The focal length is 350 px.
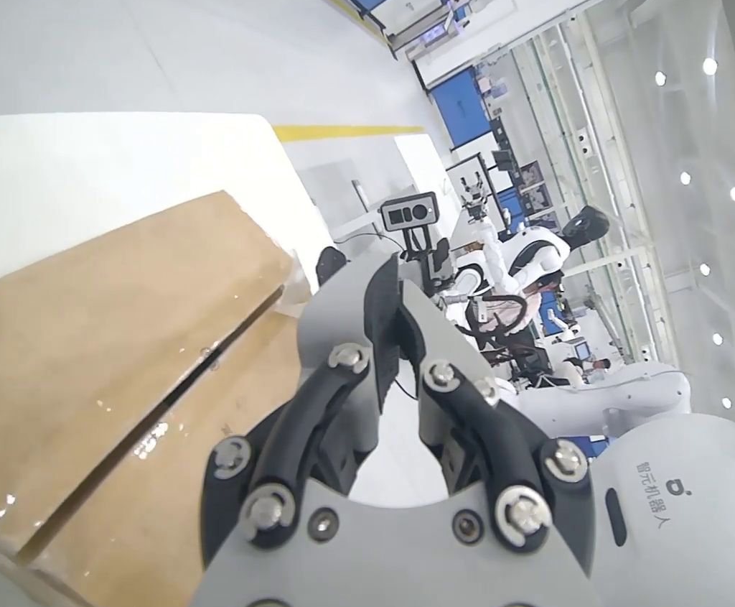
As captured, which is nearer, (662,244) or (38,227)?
(38,227)

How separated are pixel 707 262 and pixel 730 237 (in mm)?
678

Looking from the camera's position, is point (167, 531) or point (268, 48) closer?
point (167, 531)

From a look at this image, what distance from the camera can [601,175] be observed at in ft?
17.866

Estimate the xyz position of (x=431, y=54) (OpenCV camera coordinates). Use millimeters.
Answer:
(1022, -4051, 5204)

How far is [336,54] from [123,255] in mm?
3614

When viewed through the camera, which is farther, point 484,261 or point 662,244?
point 662,244

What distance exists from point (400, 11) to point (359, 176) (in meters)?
3.471

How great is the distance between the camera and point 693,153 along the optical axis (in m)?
4.393

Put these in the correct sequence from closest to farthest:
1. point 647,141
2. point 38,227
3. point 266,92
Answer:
point 38,227 → point 266,92 → point 647,141

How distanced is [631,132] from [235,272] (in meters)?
6.859

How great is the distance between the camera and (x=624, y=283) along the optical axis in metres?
5.548

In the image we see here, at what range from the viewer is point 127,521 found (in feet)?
0.715

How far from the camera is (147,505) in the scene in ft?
0.755

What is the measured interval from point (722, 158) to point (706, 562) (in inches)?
247.10

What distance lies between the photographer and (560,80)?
5.216 m

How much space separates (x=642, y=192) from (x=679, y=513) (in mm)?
6731

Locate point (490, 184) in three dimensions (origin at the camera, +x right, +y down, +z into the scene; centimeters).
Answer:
(108.0, -104.1, 288.8)

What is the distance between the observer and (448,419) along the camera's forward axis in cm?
8.2

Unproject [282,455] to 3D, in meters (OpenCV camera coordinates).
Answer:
(-0.017, 0.030, 0.071)

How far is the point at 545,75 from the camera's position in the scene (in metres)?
5.292

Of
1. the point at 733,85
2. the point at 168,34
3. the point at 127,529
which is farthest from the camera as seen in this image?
the point at 733,85

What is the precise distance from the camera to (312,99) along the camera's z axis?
2438 mm
